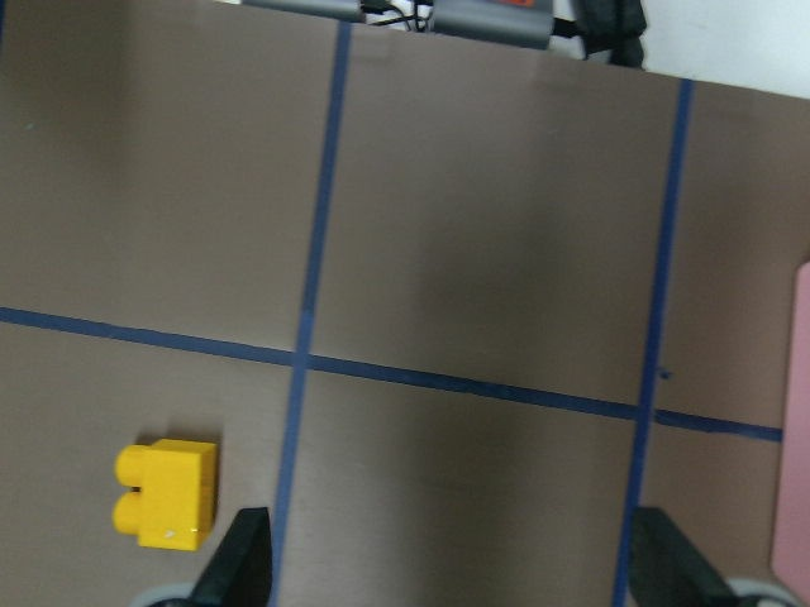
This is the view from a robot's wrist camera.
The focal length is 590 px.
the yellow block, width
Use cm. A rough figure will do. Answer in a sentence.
For the yellow block, the width is 6 cm.
